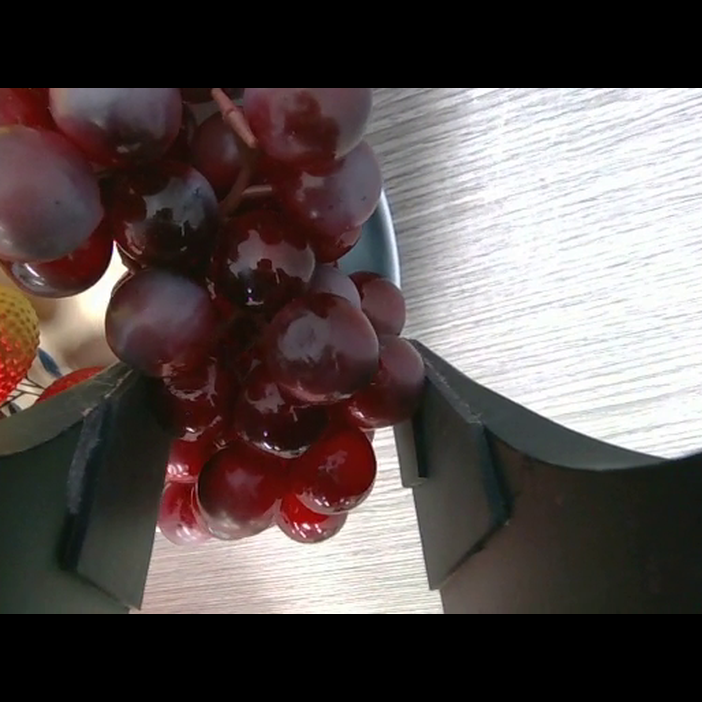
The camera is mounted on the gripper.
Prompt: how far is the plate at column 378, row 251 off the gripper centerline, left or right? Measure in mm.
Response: right 24 millimetres

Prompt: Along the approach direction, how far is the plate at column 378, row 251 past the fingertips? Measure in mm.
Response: 14 millimetres

